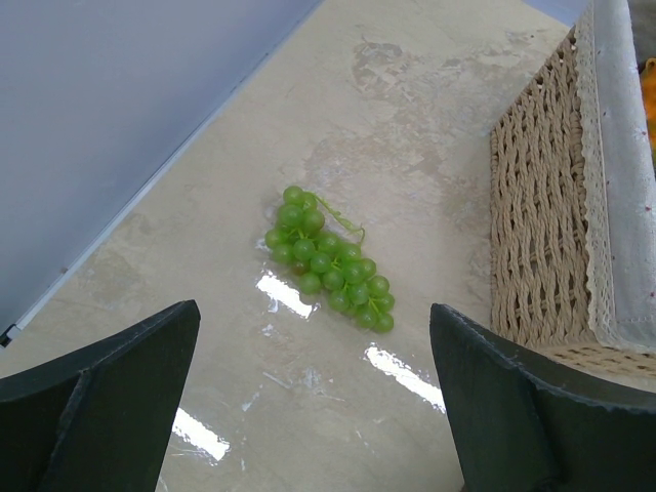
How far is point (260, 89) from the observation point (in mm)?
430

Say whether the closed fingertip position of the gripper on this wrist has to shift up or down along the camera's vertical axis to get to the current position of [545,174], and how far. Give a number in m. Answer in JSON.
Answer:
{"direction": "up", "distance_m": 0.083}

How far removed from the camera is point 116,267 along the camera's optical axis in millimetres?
360

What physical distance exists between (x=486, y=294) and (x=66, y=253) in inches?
15.77

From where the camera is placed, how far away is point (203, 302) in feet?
1.168

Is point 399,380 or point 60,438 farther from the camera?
point 399,380

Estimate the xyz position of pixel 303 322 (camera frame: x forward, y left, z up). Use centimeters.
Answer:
(35.7, 2.7, -6.5)

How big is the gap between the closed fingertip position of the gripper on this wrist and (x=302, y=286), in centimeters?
19.1

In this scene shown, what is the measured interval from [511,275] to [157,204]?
0.332 metres

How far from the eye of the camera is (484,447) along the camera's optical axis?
0.097 meters

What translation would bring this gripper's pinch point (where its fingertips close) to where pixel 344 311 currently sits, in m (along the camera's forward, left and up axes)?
(0.198, -0.017, -0.029)

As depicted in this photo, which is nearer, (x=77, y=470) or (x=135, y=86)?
(x=77, y=470)

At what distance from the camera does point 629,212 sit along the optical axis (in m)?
0.219

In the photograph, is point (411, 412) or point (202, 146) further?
point (202, 146)

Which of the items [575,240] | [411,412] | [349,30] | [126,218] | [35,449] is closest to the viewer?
[35,449]

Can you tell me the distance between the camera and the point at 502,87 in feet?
1.495

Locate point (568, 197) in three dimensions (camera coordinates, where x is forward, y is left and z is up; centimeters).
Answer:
(28.2, -16.7, 3.7)

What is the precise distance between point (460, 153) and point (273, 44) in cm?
24.8

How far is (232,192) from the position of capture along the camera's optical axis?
1.282 feet

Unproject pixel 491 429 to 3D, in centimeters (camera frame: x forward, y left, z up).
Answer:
(9.3, -3.7, -4.2)

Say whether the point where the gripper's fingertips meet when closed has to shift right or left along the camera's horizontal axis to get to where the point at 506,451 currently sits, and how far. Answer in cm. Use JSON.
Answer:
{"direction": "right", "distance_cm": 4.5}

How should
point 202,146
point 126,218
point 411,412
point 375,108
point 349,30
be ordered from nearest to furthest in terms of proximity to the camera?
point 411,412 < point 126,218 < point 202,146 < point 375,108 < point 349,30

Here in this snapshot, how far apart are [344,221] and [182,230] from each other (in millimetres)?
153

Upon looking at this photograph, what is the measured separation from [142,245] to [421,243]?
26.3cm

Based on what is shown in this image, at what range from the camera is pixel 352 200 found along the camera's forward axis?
398mm

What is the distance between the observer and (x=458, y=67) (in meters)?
0.460

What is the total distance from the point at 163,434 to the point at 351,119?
370 millimetres
